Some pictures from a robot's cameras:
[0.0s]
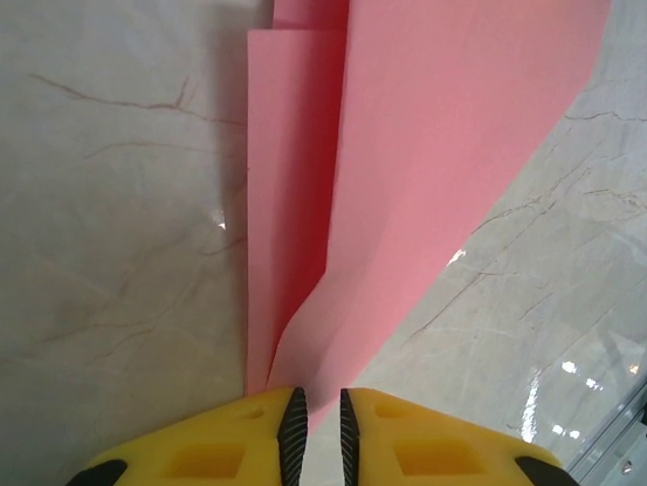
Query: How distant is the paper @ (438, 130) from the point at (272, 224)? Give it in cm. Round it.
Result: 4cm
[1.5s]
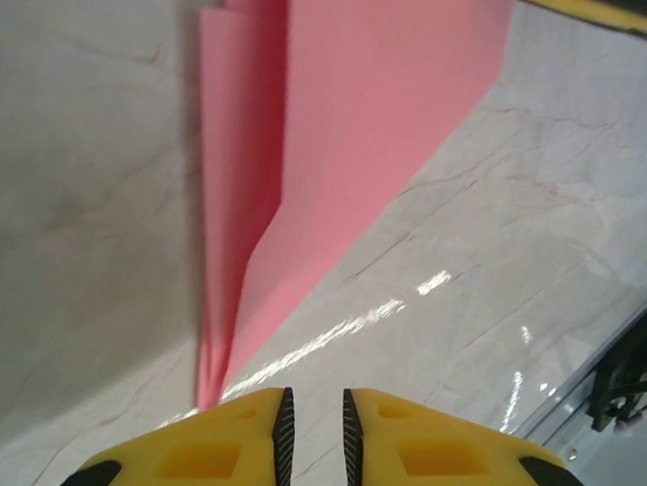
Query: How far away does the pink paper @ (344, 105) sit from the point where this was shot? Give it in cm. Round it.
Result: 11cm
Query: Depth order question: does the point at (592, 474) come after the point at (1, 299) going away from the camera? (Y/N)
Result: Y
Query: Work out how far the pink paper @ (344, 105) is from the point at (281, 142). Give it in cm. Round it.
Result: 2cm
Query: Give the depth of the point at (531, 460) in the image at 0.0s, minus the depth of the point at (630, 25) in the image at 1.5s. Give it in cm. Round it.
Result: -4cm
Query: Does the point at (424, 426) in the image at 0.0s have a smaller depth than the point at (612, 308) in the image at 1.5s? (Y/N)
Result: Y
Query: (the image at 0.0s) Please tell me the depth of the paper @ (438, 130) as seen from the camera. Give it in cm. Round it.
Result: 9cm
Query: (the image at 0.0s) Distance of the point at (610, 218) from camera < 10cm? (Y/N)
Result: N
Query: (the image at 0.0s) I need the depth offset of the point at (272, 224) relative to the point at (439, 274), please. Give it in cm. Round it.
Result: -3cm
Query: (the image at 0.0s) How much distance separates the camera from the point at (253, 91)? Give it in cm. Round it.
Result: 6cm
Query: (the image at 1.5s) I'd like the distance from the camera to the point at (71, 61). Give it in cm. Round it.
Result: 7cm
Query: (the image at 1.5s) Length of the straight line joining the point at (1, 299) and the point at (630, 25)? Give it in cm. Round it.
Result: 14cm
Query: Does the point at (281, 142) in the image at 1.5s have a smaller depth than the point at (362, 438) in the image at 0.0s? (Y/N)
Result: N
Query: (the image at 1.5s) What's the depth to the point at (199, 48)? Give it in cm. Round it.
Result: 9cm
